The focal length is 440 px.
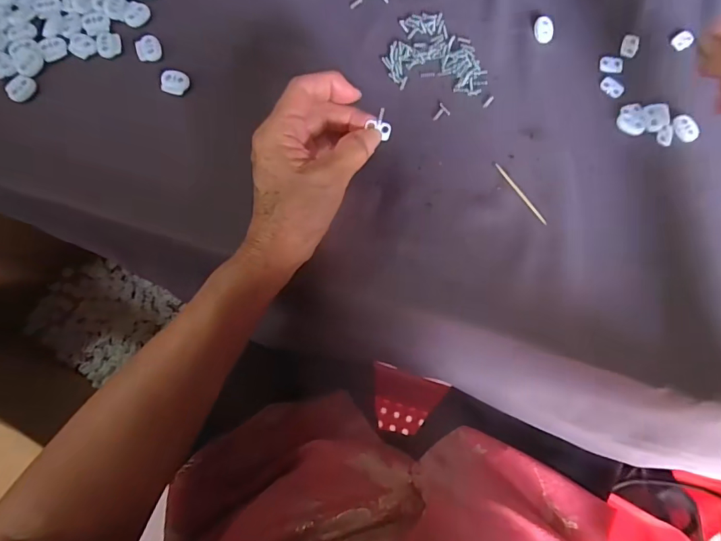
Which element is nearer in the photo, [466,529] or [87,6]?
[466,529]

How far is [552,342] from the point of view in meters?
0.324

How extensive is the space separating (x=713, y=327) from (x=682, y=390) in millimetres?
51

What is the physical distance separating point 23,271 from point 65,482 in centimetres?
68.0

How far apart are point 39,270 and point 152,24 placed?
0.631 meters

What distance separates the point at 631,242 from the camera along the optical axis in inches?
13.15

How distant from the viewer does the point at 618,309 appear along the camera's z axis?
32.1 centimetres

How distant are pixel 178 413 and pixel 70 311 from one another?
0.699m

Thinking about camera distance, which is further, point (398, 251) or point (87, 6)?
point (87, 6)

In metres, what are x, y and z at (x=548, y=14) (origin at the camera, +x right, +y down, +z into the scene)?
(0.164, -0.223, 0.379)

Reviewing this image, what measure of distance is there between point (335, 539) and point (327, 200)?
0.719ft

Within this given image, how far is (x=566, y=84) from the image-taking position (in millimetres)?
365

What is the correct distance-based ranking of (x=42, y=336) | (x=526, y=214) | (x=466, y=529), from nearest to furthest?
(x=466, y=529)
(x=526, y=214)
(x=42, y=336)

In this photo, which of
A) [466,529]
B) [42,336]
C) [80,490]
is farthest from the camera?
[42,336]

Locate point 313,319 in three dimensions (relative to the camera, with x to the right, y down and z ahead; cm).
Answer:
(-4.0, 4.1, 36.6)

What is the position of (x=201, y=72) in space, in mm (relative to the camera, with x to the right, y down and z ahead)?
(-133, -165, 364)

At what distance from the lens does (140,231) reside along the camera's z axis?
401 millimetres

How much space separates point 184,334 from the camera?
27.9cm

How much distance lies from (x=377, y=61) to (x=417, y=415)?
39.0cm

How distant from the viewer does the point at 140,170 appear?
1.324 feet

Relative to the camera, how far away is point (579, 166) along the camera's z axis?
347mm

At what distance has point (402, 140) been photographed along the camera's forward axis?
1.156ft
